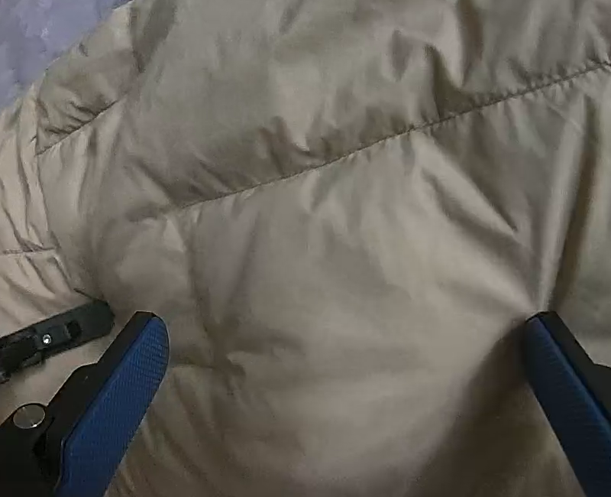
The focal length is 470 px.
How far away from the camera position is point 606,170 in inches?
3.70

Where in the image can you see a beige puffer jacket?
(431, 95)

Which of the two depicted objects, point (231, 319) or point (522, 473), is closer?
point (522, 473)

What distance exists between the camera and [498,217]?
0.108m

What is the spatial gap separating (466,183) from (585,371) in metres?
0.054

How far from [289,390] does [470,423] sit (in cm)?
5.1

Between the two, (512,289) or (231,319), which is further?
(231,319)

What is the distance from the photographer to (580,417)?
0.075 m

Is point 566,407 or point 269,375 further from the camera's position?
point 269,375

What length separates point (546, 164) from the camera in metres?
0.100

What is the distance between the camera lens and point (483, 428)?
11.6 centimetres

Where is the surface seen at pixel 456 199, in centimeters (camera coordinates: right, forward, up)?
(3.7, 11.3, 1.2)

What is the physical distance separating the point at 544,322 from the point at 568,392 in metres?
0.021

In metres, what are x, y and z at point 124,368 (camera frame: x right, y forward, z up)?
(-0.038, 0.094, -0.026)

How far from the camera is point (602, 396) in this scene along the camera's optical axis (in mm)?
72

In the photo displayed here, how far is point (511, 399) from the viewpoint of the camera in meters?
0.112

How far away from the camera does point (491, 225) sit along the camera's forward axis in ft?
0.358
